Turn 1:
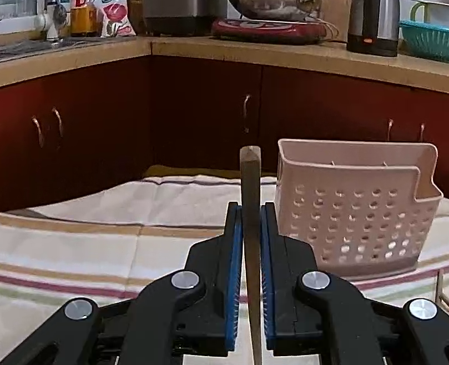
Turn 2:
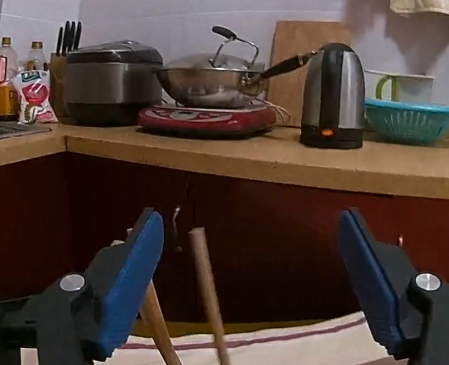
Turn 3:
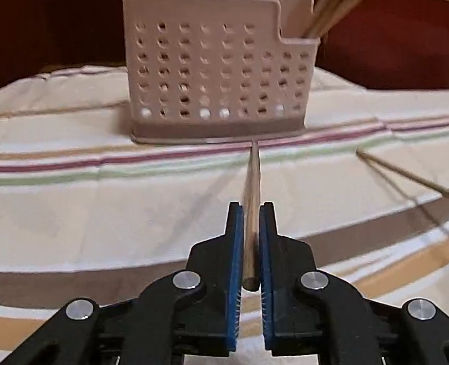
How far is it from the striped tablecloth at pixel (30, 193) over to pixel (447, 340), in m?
0.307

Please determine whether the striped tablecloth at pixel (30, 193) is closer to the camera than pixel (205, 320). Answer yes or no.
no

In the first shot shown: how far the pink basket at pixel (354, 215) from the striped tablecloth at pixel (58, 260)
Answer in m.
0.348

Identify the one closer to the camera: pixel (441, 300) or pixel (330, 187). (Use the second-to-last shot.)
pixel (441, 300)

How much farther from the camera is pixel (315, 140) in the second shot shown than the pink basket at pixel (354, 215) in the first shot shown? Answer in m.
0.393

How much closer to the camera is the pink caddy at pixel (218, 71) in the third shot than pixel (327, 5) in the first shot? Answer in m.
0.793

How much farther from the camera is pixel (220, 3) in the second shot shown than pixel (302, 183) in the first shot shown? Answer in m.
0.819

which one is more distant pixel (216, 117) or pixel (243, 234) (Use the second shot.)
pixel (216, 117)

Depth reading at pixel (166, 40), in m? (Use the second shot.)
1.246

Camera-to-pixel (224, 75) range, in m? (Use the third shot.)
0.304

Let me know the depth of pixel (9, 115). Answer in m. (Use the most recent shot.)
0.373

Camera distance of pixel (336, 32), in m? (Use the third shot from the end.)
1.108

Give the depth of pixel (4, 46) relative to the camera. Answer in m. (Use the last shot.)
0.695

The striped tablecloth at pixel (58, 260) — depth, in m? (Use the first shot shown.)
0.384

